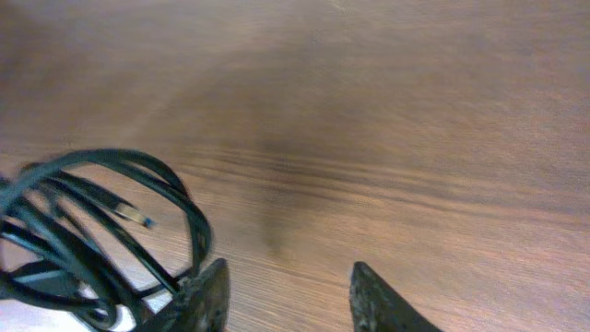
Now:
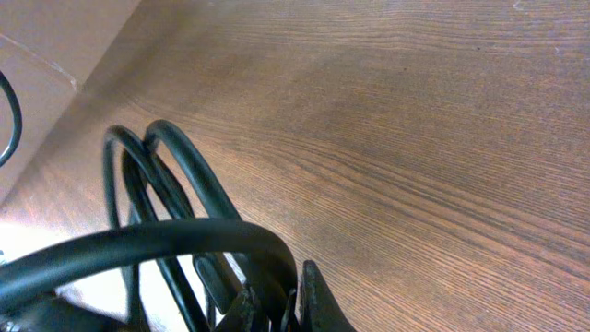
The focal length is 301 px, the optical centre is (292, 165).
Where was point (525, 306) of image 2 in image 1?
[379, 239]
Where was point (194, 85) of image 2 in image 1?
[61, 113]
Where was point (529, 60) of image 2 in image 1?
[354, 49]
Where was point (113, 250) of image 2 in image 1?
on the gripper
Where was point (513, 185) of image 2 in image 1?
[358, 149]
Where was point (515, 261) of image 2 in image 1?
[368, 207]
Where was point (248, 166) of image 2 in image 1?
[134, 184]
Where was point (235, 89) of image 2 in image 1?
[108, 111]
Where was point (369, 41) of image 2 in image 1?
[231, 47]
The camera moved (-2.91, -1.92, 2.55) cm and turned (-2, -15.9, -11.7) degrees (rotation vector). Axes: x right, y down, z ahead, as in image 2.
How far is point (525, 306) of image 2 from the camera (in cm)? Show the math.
In image 1: (379, 239)
Lens distortion: small
Corrected for the turn = (379, 239) rotated by (2, 15.9, 11.7) degrees = (459, 263)
Disparity in x = 459 − 525 = -66 px
Pixels from centre = 459 − 292 = 167 px
Depth = (focal length × move right − pixels from centre × move ahead) ÷ disparity = (301 × (-2.91) − 167 × 2.55) ÷ (-66) = (-875.91 − 425.85) ÷ (-66) = -1301.76 ÷ (-66) = 19.7 cm
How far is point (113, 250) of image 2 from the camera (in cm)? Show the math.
In image 1: it moves with the camera, so can't triangulate
Depth by eye ≈ 6.1 cm
